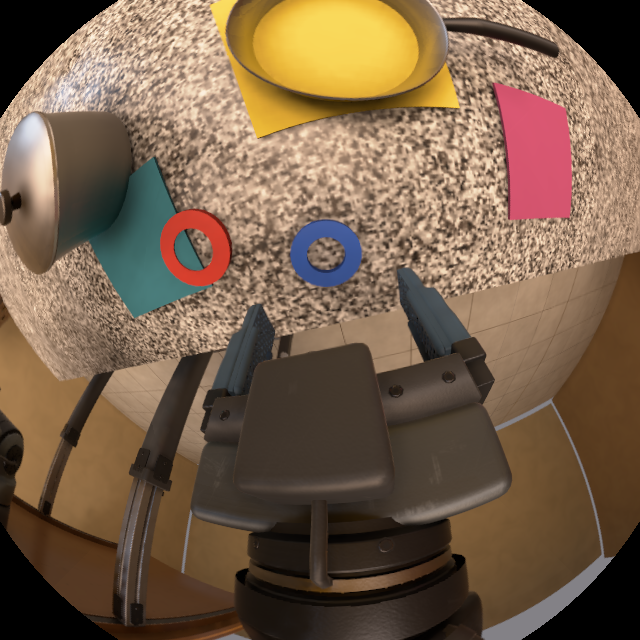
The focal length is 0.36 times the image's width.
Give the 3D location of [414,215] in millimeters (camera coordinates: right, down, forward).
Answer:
(98, -108, 205)

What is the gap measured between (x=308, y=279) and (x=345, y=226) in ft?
0.229

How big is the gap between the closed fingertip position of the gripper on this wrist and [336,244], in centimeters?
9.7

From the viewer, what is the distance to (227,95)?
12.6 centimetres

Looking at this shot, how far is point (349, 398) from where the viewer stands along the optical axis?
4.4 cm

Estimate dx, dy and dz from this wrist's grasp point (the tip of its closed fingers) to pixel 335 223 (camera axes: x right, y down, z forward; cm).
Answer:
(0.7, -8.1, 4.9)

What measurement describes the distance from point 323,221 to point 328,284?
0.070 meters

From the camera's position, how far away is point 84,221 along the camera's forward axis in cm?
12.2

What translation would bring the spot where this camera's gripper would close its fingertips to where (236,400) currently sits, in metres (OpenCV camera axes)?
(-0.040, 0.043, -0.079)

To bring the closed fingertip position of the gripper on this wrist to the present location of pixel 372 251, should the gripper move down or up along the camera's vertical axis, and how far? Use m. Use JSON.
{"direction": "up", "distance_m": 0.061}

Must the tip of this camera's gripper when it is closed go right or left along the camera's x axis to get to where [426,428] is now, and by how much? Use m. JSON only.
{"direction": "right", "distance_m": 0.020}

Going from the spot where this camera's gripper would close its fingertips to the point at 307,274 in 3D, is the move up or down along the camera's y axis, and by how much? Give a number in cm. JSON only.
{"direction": "up", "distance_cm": 3.6}

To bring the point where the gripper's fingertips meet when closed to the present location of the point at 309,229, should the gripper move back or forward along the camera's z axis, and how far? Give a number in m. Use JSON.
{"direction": "forward", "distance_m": 0.052}

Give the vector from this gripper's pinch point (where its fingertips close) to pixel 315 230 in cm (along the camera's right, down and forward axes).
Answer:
(-1.3, -7.5, 5.3)

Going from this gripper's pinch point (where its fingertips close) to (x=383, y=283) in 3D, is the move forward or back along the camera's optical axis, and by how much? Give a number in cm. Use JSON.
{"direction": "forward", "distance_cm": 9.8}

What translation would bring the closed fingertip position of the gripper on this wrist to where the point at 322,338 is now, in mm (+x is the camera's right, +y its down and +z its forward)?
(7, 123, 1197)

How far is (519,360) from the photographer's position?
158.6 cm

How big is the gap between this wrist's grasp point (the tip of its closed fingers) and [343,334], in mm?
1191

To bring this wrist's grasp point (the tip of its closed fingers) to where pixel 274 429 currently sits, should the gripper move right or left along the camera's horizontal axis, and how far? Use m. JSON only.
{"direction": "left", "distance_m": 0.017}

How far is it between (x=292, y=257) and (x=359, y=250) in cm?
6.9
